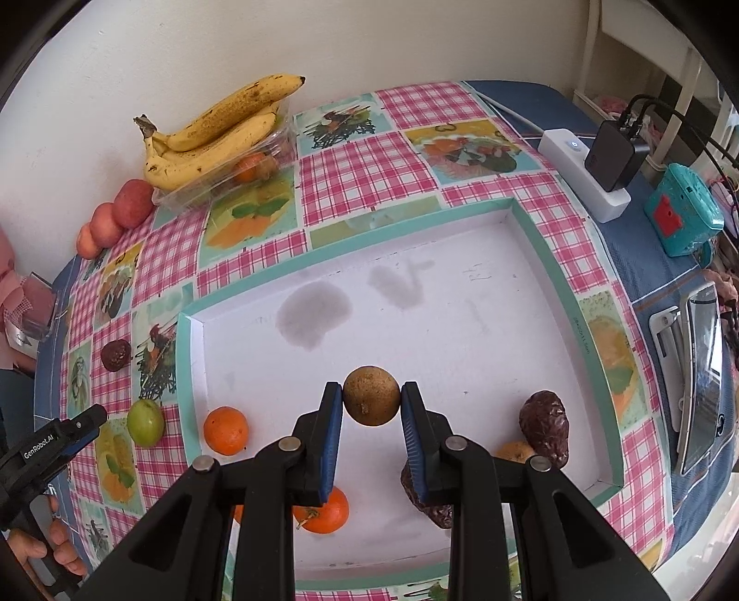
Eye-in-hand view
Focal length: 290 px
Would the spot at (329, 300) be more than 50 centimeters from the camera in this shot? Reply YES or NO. NO
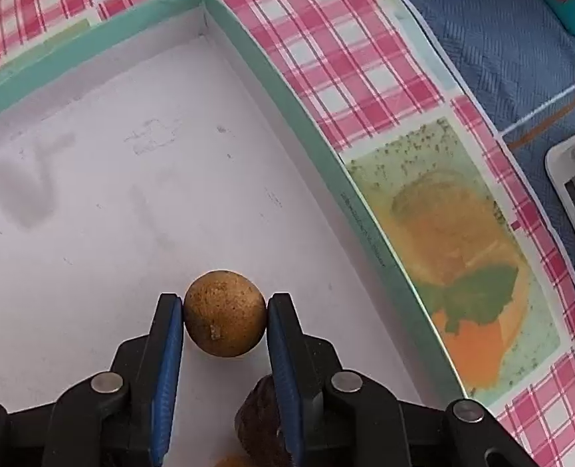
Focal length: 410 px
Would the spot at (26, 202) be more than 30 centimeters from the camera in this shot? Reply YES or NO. NO
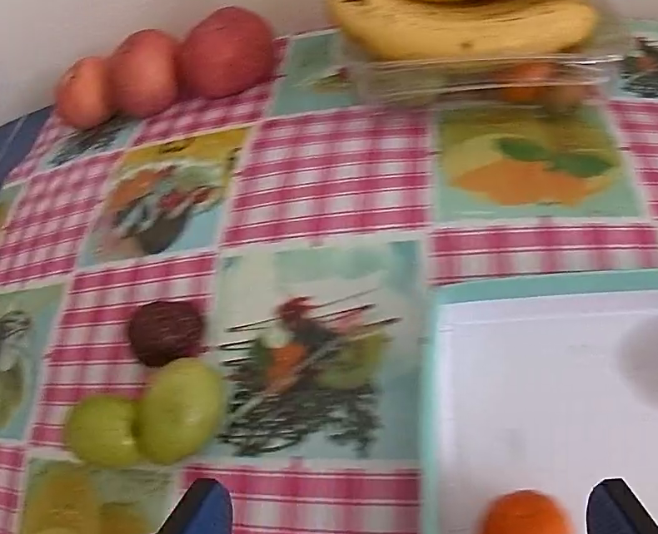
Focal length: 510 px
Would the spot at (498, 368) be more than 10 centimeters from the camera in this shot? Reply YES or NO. YES
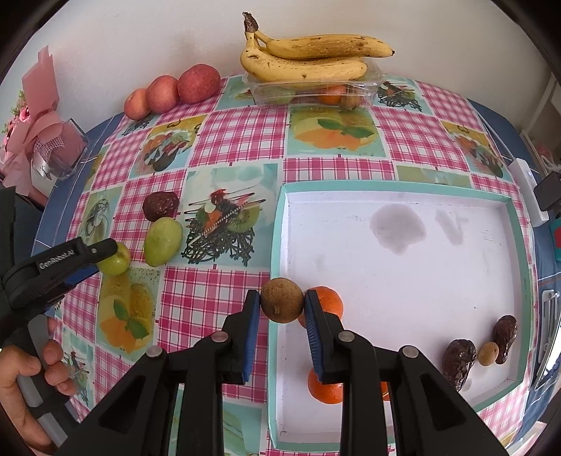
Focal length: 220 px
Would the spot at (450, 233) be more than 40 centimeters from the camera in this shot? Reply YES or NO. NO
